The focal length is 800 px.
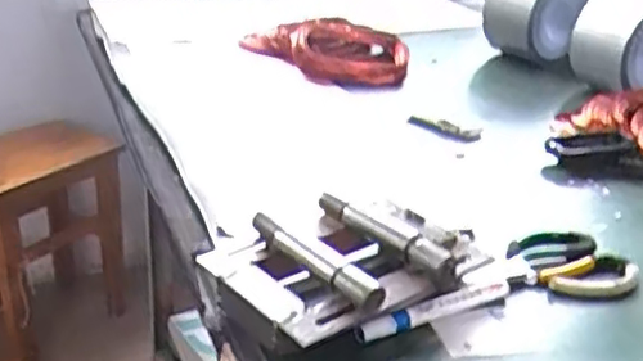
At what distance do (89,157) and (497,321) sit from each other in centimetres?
127.3

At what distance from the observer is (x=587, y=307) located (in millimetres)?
670

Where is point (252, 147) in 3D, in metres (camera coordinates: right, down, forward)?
(-0.116, -0.057, 1.358)

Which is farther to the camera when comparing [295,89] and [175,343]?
[175,343]

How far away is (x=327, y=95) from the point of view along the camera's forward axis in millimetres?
1249

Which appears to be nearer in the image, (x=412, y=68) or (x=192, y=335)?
(x=412, y=68)

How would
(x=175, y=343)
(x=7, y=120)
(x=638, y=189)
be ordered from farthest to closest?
(x=7, y=120) → (x=175, y=343) → (x=638, y=189)

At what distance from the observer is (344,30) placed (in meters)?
1.317

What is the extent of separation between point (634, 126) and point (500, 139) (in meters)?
0.175

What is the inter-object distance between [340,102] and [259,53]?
0.172 meters

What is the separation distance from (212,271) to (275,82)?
715 mm

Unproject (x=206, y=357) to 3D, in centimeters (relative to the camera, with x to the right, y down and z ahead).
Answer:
(-24.5, 37.8, 171.5)

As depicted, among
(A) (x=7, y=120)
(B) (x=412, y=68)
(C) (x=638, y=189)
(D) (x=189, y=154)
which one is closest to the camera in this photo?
(C) (x=638, y=189)

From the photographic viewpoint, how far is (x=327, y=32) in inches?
51.25

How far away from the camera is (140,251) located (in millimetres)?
2101

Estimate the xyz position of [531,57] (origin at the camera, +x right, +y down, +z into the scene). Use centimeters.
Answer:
(37.6, -22.1, 142.0)

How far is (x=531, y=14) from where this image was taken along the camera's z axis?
52.82 inches

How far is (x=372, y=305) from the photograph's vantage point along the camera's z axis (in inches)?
22.55

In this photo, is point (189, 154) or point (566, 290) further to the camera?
point (189, 154)

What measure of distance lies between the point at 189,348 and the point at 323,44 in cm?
77.6

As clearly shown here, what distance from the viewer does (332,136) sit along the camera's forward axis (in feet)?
4.185

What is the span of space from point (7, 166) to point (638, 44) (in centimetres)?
121.7

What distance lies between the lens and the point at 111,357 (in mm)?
1778
